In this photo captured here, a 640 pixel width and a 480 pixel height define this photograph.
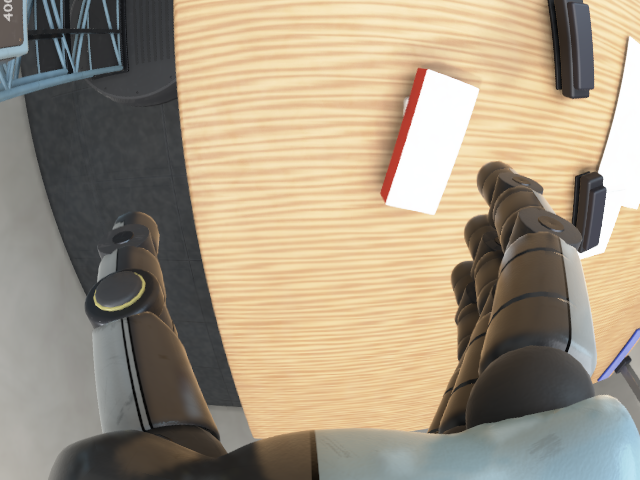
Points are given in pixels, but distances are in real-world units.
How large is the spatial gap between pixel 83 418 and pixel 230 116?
2055 millimetres

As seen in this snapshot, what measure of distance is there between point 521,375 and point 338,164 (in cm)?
51.5

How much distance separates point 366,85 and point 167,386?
497mm

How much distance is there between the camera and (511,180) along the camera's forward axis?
11.7 centimetres

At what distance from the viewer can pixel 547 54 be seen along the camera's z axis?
1.391ft

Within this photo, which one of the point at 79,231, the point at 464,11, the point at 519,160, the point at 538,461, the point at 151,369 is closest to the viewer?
the point at 538,461

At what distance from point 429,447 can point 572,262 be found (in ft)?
0.215

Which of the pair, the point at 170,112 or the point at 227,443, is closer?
the point at 170,112

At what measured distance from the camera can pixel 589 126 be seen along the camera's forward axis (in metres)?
0.494

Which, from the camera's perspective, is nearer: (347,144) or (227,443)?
(347,144)

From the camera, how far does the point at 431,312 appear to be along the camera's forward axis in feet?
2.410

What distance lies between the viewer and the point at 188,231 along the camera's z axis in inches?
57.37

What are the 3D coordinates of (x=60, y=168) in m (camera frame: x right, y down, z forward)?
(-1.284, -0.354, 1.226)

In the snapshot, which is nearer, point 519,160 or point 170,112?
point 519,160

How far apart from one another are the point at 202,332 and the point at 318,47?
1778 millimetres

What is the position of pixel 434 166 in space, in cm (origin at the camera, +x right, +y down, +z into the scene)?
(17.7, -11.3, 47.2)

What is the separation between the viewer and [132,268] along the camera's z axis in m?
0.105

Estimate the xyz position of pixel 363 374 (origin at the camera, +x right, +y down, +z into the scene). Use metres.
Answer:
(0.122, 0.376, 0.853)

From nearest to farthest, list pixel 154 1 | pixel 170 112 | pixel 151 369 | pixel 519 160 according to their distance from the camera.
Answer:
pixel 151 369 < pixel 519 160 < pixel 154 1 < pixel 170 112

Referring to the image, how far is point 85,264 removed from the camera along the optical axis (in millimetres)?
1530

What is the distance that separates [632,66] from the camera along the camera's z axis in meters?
0.401

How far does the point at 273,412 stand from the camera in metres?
0.954

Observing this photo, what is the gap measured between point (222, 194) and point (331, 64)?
287mm
